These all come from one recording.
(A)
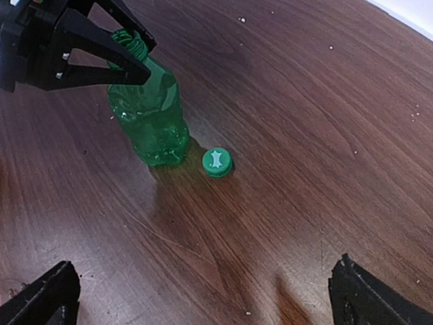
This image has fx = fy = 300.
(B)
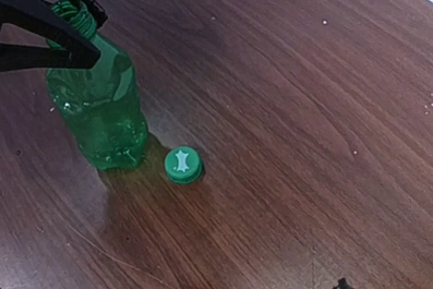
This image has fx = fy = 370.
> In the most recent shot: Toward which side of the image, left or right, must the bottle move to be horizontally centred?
right
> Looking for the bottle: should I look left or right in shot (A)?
left
